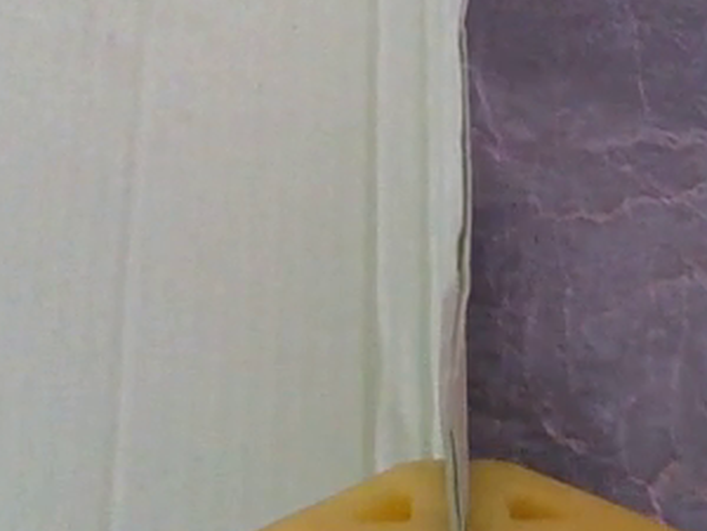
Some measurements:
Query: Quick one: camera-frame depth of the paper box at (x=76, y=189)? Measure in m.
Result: Around 0.136 meters.
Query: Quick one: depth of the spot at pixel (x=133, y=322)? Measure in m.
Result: Around 0.135 meters.
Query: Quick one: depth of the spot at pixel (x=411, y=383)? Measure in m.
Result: Around 0.131 meters.
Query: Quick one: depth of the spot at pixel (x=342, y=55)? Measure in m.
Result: Around 0.133 meters.
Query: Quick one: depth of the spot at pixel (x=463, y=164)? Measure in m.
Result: Around 0.133 meters.
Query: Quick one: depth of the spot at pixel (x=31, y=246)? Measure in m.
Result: Around 0.137 meters.
